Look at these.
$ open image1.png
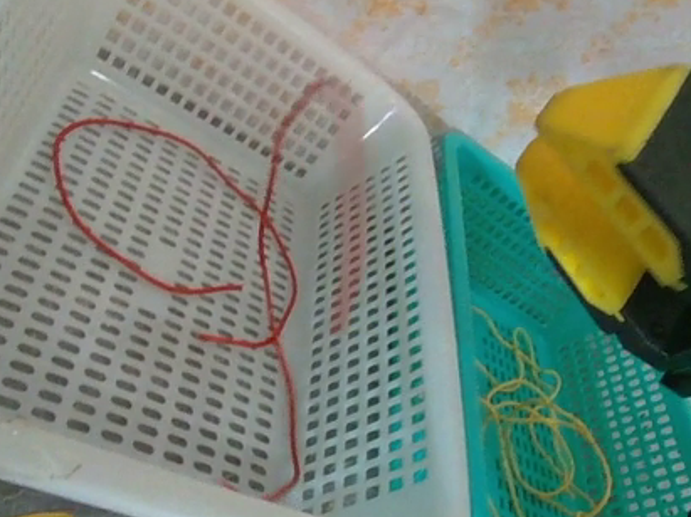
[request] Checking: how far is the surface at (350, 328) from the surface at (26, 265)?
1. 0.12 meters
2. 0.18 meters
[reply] 2. 0.18 meters
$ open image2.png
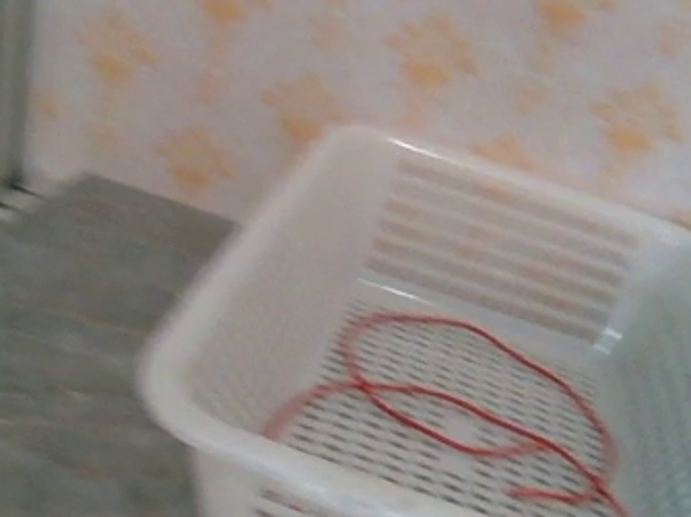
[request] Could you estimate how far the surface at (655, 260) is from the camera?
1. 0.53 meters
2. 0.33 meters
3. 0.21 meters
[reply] 1. 0.53 meters
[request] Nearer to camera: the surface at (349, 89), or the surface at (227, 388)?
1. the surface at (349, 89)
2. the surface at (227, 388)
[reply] 2. the surface at (227, 388)
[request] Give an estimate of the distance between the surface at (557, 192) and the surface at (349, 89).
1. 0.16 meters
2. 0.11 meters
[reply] 1. 0.16 meters
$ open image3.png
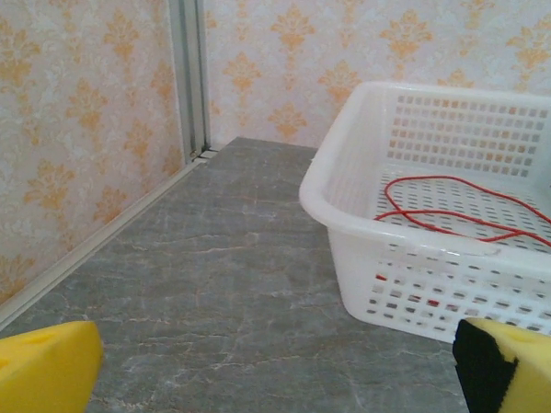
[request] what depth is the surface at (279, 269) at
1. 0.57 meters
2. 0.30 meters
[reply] 2. 0.30 meters
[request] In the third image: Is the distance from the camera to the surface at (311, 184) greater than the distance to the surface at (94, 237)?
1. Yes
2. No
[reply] 2. No
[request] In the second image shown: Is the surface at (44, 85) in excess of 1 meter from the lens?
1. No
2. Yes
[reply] 1. No
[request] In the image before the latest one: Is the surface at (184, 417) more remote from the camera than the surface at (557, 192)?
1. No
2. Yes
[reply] 1. No
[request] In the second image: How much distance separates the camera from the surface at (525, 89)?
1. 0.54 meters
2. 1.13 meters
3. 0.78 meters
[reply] 1. 0.54 meters
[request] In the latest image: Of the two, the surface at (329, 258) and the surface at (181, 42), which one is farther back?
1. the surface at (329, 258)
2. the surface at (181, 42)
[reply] 2. the surface at (181, 42)
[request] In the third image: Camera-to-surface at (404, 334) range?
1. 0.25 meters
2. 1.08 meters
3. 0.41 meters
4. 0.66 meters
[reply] 1. 0.25 meters
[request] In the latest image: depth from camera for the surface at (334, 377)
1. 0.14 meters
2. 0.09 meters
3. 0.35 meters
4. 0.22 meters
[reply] 4. 0.22 meters
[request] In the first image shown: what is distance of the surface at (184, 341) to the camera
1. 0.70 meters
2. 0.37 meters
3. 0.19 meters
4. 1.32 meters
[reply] 2. 0.37 meters
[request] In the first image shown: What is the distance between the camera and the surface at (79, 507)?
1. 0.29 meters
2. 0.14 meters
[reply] 1. 0.29 meters
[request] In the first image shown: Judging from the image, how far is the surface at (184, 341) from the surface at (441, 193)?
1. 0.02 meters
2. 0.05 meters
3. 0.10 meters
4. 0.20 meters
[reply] 4. 0.20 meters
